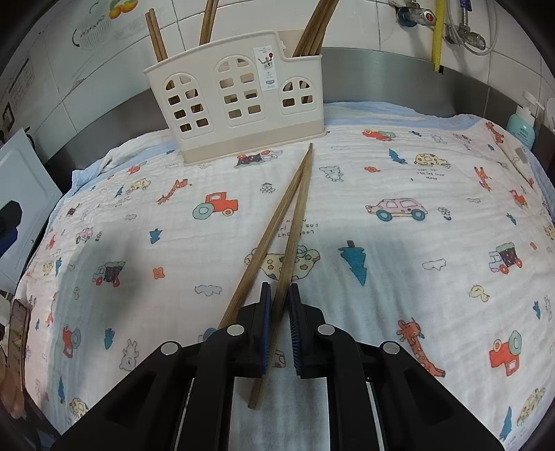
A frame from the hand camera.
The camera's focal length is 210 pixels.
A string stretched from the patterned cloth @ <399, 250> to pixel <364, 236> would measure 29 mm.
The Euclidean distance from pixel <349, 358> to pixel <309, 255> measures 87 mm.
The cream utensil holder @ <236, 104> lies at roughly 199 mm from the camera.
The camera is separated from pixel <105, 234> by 200 mm.
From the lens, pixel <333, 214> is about 164 mm away.
